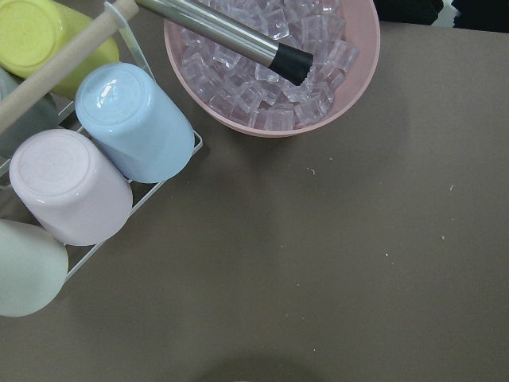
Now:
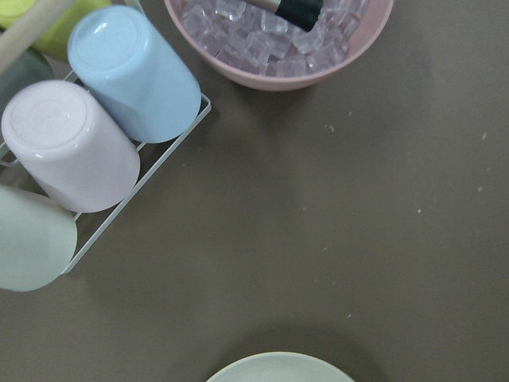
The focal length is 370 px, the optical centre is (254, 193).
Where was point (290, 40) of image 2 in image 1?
[281, 89]
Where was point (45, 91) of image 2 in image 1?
[52, 140]
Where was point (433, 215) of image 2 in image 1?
[401, 258]
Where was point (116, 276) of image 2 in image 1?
[100, 300]
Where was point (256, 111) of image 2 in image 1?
[244, 149]
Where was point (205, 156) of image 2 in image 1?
[193, 189]
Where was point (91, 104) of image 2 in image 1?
[93, 155]
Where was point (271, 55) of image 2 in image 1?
[262, 101]
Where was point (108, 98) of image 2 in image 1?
[109, 147]
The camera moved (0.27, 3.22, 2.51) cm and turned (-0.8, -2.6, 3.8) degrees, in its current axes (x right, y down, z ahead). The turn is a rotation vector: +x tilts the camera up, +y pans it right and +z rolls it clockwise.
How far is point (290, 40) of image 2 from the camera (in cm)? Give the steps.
In image 1: (281, 89)
Lens distortion: small
With the camera's turn undone = (281, 89) rotated by (0.8, 2.6, -3.8) degrees = (291, 81)
Shift in y = 81 - 40 = 41 px
Pixels from centre = 81 - 193 = -112 px
Depth = (focal length · move down - pixels from centre · move ahead) / shift = (370 · 3.22 - (-112) · 2.51) / 41 = (1191.4 - (-281.12)) / 41 = 1472.52 / 41 = 35.9 cm
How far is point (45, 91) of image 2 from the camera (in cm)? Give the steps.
In image 1: (52, 140)
Lens distortion: small
With the camera's turn undone = (52, 140) rotated by (0.8, 2.6, -3.8) degrees = (70, 149)
Shift in y = 149 - 91 = 58 px
Pixels from centre = 149 - 193 = -44 px
Depth = (focal length · move down - pixels from centre · move ahead) / shift = (370 · 3.22 - (-44) · 2.51) / 58 = (1191.4 - (-110.44)) / 58 = 1301.84 / 58 = 22.4 cm
